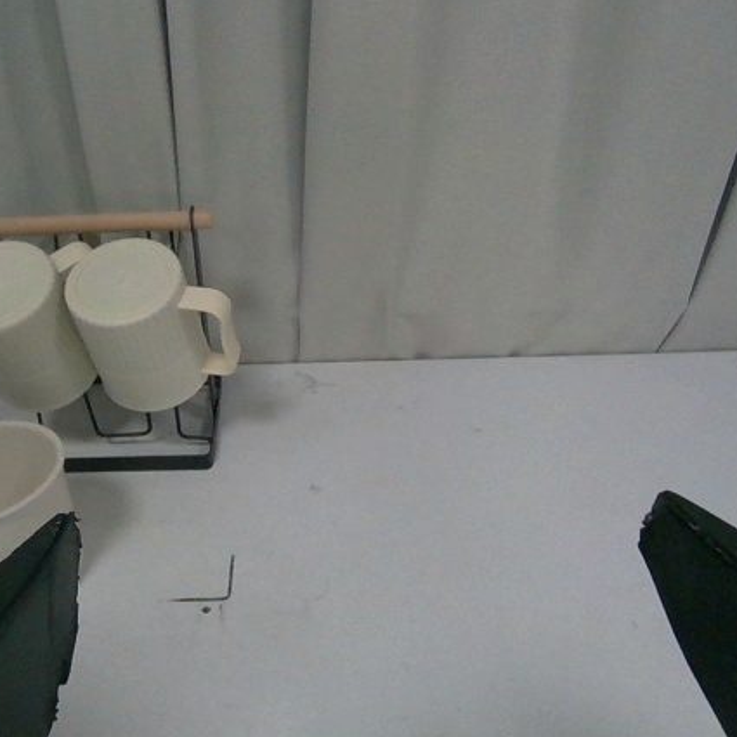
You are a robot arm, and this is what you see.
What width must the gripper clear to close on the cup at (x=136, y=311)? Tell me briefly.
In reality, the cup at (x=136, y=311) is 89 mm wide.
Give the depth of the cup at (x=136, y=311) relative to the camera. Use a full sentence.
The camera's distance to the cup at (x=136, y=311) comes out to 422 mm.
